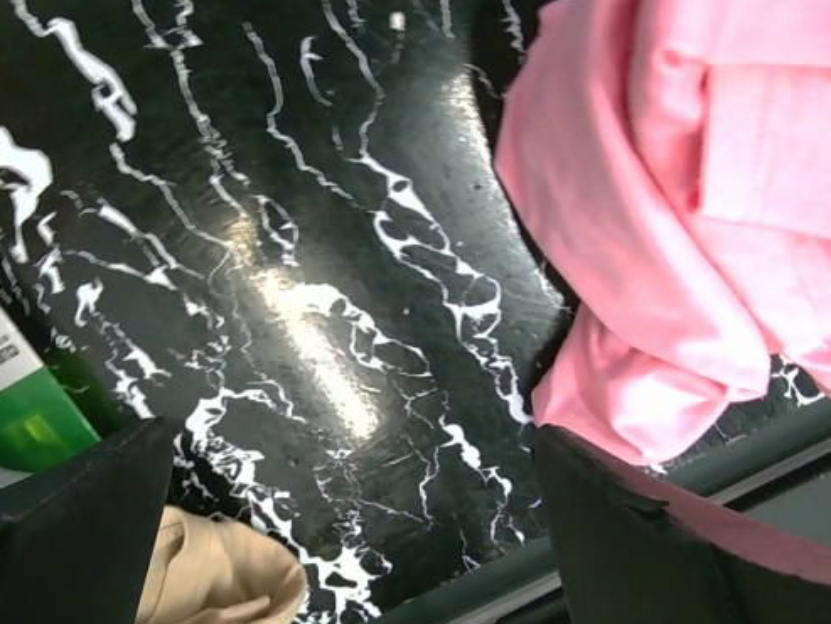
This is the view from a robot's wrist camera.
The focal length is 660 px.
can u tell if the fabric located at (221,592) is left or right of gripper That's left.
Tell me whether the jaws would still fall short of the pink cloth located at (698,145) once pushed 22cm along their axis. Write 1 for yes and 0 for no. 0
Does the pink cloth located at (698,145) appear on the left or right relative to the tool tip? Should be right.
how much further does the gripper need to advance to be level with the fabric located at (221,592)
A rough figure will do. Still 4cm.
